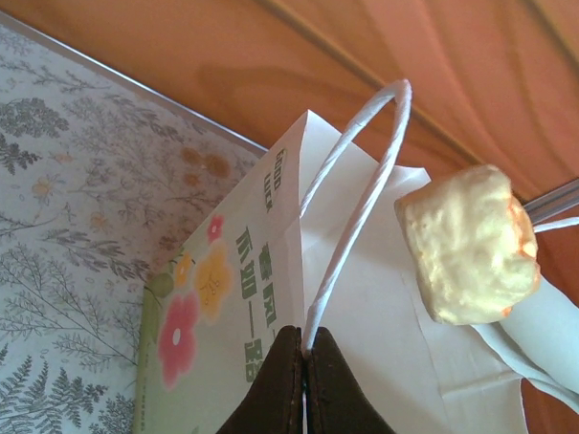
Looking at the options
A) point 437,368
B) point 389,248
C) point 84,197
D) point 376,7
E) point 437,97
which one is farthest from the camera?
point 437,97

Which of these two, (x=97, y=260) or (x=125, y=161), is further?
(x=125, y=161)

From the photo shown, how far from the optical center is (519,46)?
1.676ft

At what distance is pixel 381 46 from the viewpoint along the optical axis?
51.0cm

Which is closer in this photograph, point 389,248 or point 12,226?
point 389,248

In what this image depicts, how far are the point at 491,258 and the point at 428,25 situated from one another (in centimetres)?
46.5

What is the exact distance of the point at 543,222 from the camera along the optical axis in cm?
77.5

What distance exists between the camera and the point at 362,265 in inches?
11.09

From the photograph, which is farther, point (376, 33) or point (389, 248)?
point (376, 33)

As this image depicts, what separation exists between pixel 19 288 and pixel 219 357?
0.21 meters

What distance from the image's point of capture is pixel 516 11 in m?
0.47

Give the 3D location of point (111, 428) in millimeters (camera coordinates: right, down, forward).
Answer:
(-143, 171, 301)

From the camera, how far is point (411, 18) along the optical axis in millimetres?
479

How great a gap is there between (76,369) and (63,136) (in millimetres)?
240

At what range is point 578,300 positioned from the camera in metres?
0.68

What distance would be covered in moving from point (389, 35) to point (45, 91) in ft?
1.40

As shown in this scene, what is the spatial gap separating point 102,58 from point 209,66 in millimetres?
140

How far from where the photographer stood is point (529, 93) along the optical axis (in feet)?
1.88

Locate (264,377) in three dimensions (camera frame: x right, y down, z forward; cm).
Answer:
(-0.4, 2.8, 6.6)

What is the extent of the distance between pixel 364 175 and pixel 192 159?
318mm

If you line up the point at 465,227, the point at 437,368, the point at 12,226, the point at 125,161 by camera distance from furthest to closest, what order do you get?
the point at 125,161 → the point at 12,226 → the point at 437,368 → the point at 465,227

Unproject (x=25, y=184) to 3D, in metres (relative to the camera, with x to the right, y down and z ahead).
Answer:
(-0.248, -0.030, 0.351)

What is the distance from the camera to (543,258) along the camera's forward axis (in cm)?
75.5
